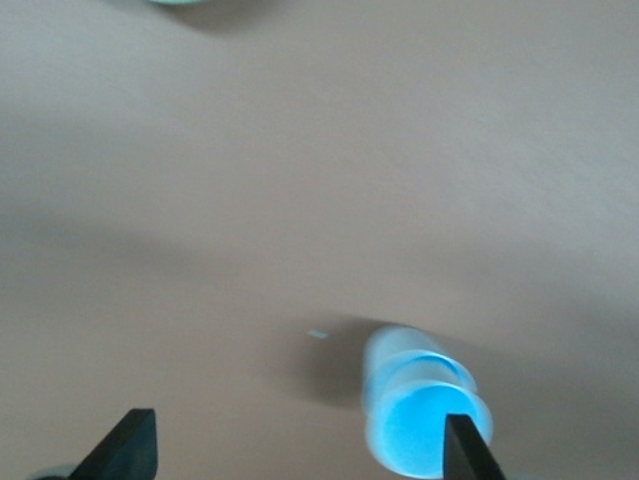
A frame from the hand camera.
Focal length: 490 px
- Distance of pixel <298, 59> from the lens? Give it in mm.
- The depth is 389mm.
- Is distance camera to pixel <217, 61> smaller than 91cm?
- Yes
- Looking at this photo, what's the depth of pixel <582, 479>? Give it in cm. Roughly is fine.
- Depth: 47cm.
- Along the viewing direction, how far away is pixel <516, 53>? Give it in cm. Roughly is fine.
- 39cm or so.
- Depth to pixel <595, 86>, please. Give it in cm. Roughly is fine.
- That's 40cm.
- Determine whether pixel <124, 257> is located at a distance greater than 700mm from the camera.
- No
